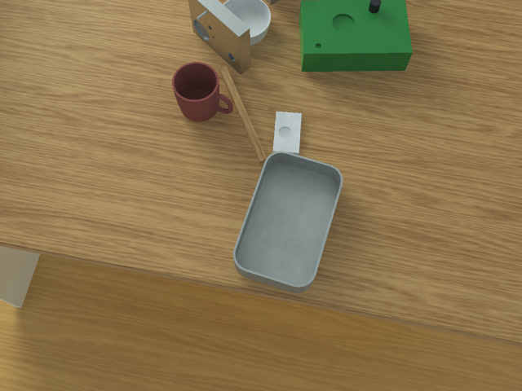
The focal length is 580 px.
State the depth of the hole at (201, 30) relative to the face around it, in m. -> 0.007 meters
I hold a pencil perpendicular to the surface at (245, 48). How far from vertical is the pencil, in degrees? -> 90 degrees
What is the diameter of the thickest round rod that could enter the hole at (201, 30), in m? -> 0.047 meters
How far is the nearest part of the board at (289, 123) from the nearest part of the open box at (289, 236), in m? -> 0.017 meters
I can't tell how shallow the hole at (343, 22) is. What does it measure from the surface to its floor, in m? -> 0.006 meters
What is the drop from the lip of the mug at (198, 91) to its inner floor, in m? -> 0.081 meters
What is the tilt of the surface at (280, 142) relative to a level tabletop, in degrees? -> 0 degrees
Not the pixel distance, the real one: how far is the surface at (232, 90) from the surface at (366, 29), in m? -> 0.287 meters
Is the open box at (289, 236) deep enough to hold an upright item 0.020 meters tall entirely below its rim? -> yes
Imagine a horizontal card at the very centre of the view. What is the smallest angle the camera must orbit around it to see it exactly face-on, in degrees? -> 22 degrees
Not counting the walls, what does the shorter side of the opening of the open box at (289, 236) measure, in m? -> 0.137 meters
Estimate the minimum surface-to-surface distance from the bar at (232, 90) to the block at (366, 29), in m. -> 0.139 meters
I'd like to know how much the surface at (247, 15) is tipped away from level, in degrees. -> 0 degrees
